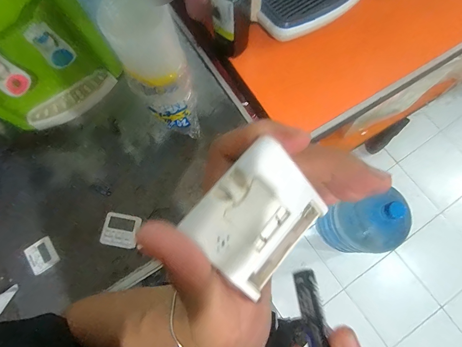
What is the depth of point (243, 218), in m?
0.128
